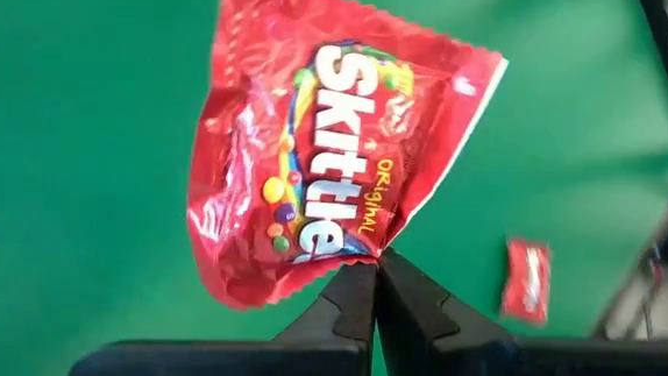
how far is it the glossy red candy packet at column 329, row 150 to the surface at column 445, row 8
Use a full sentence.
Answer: distance from the glossy red candy packet at column 329, row 150 to the surface at column 445, row 8 is roughly 0.339 m
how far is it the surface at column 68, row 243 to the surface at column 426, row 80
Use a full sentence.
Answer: distance from the surface at column 68, row 243 to the surface at column 426, row 80 is roughly 0.234 m
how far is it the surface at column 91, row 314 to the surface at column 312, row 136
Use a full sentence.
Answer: distance from the surface at column 91, row 314 to the surface at column 312, row 136 is roughly 0.219 m
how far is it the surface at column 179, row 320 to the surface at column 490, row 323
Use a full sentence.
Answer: distance from the surface at column 179, row 320 to the surface at column 490, row 323 is roughly 0.238 m
